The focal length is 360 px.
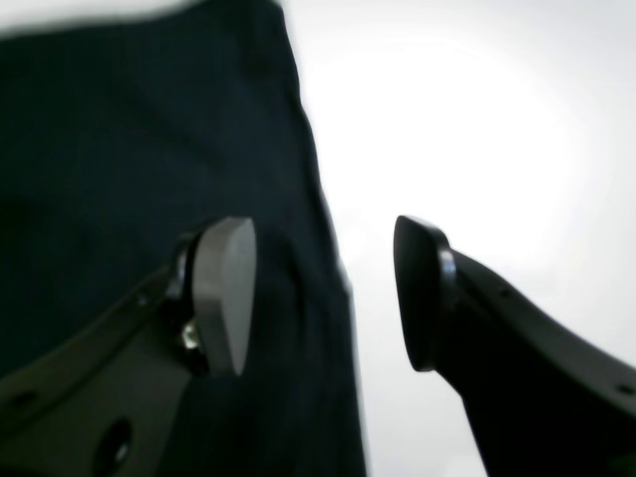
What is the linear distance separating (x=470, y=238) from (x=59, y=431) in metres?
0.22

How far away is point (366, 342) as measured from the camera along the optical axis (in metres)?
0.22

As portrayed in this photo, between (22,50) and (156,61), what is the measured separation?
0.07 m

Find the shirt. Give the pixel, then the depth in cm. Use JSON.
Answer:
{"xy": [94, 166], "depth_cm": 20.3}

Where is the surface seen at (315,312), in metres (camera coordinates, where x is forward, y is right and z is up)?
(0.215, -0.002, -0.044)

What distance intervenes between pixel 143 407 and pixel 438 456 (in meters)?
0.21

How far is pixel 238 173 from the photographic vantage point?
21.3 cm

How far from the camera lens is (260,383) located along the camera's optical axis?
0.21m

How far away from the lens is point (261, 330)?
210 millimetres

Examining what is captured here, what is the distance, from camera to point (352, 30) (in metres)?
0.23

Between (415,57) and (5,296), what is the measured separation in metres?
0.28

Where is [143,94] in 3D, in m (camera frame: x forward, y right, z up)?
(0.208, -0.100, 0.083)

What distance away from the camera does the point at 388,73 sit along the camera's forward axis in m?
0.23

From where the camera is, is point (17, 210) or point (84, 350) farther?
point (17, 210)

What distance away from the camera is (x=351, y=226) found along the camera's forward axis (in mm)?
220

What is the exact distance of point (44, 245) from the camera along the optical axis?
7.78 inches

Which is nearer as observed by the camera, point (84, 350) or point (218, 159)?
point (84, 350)
